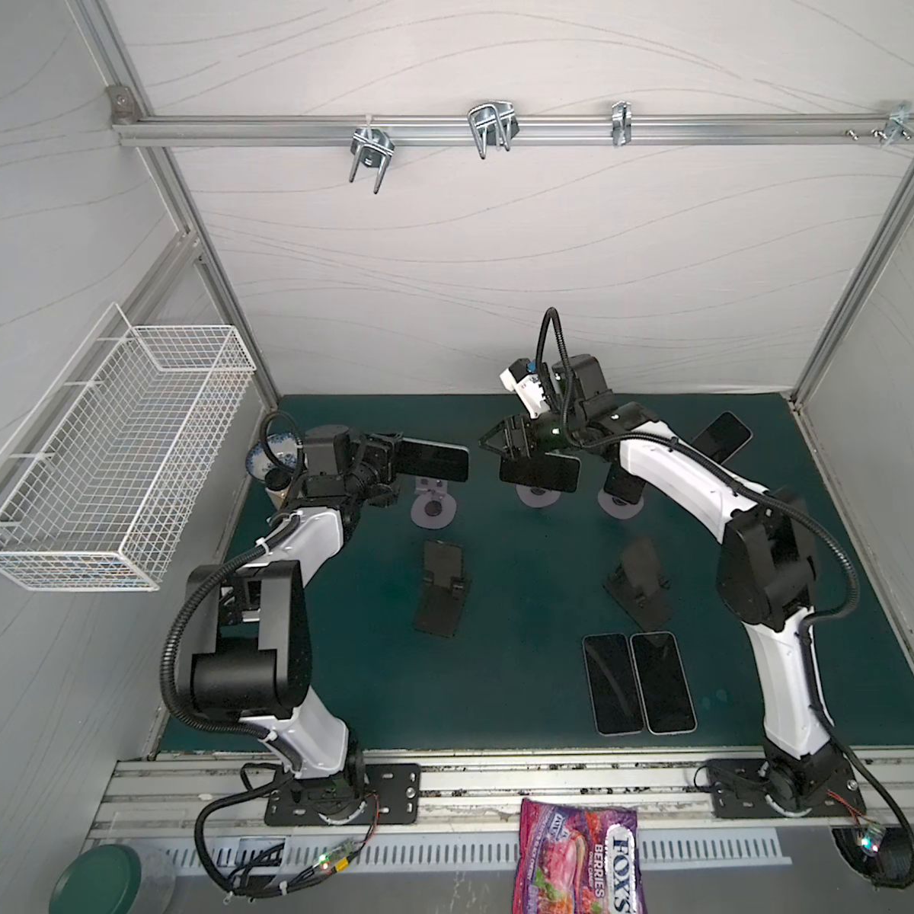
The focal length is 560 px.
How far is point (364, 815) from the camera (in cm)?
73.1
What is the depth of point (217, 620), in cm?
47.5
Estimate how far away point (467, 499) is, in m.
1.071
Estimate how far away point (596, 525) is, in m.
1.079
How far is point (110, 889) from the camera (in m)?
0.600
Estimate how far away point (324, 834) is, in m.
0.719
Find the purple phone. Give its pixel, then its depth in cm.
(603, 660), 120.8 cm
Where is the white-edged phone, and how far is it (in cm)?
(668, 706), 82.5 cm
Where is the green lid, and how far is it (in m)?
(102, 880), 0.614 m
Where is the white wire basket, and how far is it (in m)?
(100, 483), 0.699 m
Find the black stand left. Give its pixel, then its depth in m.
(439, 599), 0.924 m
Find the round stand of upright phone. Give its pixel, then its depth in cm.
(618, 507), 104.9 cm
